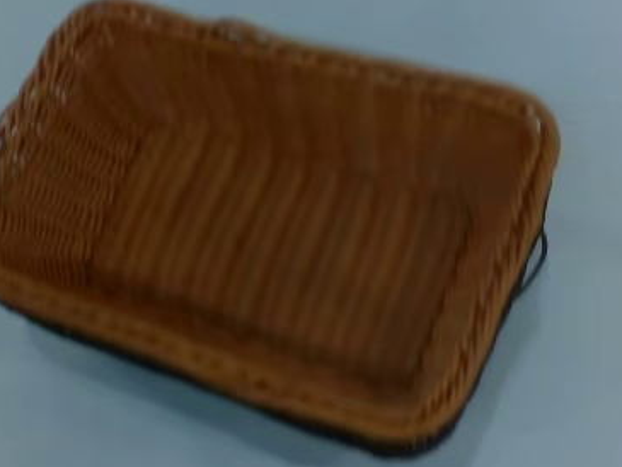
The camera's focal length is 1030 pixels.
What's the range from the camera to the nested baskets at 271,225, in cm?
about 65.1 cm

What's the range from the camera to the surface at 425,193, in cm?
about 64.2 cm

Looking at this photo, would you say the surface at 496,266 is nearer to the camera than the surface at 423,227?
yep

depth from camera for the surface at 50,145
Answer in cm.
about 62.1 cm

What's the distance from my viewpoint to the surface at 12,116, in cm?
about 60.3 cm

